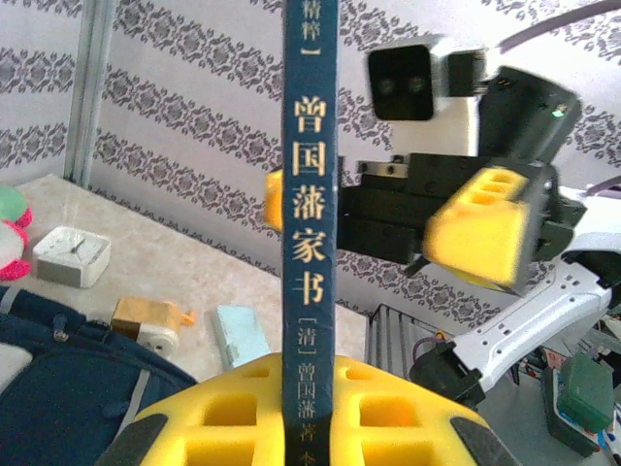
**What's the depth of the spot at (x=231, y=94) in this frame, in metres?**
0.719 metres

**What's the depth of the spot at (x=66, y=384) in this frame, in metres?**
0.351 metres

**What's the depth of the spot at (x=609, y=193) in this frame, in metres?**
0.459 metres

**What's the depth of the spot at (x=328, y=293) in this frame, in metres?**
0.064 metres

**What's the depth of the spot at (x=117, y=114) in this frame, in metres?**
0.778 metres

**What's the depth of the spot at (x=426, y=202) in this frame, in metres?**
0.224 metres

